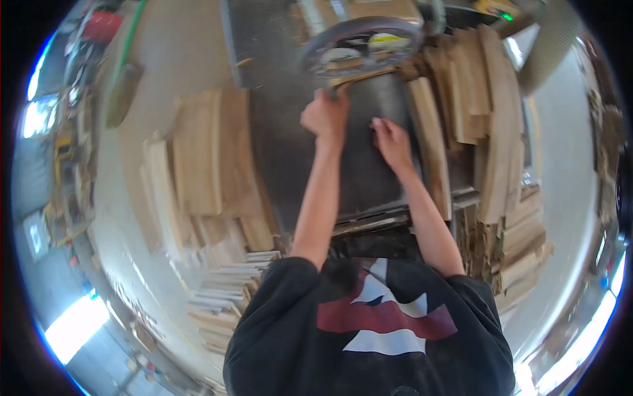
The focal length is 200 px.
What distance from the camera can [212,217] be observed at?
1.699 ft

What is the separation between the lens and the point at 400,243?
19.04 inches

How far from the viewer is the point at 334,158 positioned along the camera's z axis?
0.434 metres

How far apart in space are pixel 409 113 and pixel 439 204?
0.747 feet

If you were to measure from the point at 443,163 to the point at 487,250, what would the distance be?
0.690 metres

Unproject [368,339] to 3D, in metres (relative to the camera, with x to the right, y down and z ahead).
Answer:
(0.059, 0.186, 0.204)

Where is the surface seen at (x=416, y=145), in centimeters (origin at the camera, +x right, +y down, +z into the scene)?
(21.8, -10.9, 42.7)

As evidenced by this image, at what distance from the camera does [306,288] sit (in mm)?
287

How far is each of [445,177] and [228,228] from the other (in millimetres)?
600

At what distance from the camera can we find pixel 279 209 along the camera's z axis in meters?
0.548

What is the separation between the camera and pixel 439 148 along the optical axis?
404mm

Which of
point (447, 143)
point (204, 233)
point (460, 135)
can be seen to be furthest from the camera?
point (204, 233)

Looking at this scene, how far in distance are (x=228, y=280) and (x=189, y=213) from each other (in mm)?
881

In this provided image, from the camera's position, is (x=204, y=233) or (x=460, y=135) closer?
(x=460, y=135)

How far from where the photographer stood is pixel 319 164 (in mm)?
431

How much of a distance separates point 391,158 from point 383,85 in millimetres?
196

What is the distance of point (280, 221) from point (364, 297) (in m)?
0.332

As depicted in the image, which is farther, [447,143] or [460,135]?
[447,143]

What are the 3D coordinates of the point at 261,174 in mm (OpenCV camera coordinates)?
(-161, -47, 521)

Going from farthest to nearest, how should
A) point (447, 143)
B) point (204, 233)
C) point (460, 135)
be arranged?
point (204, 233) → point (447, 143) → point (460, 135)

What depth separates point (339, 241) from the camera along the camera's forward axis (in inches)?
21.79

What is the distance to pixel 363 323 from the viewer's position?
0.778 ft
